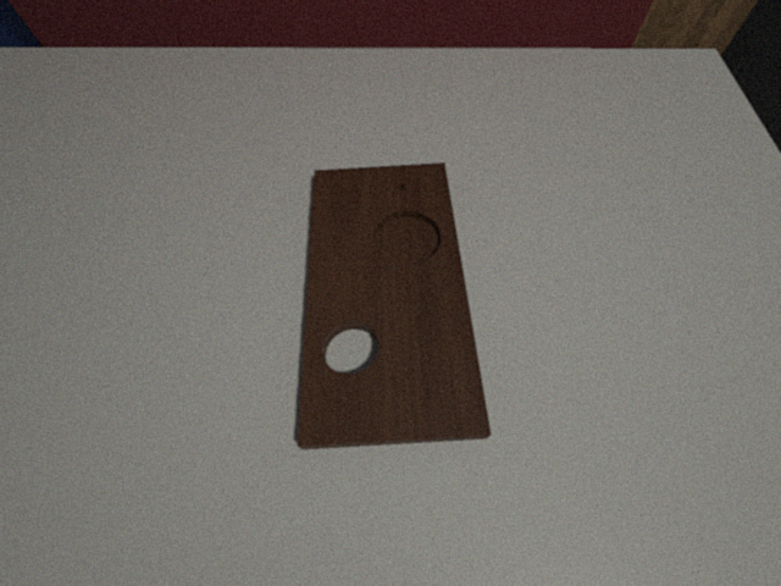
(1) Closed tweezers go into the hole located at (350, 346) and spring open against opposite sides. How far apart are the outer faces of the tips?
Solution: 36 mm.
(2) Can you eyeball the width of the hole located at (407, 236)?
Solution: 50 mm.
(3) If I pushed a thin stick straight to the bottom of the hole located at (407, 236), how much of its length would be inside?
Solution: 7 mm.
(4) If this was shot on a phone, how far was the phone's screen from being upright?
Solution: 60 deg.
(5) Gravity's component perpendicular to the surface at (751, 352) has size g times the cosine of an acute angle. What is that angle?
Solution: 0 deg.
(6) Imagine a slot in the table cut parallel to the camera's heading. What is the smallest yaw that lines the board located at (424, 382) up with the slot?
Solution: 0 deg.
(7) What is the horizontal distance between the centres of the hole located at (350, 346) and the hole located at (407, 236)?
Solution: 94 mm.
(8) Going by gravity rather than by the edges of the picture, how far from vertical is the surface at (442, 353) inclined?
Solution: 90 deg.
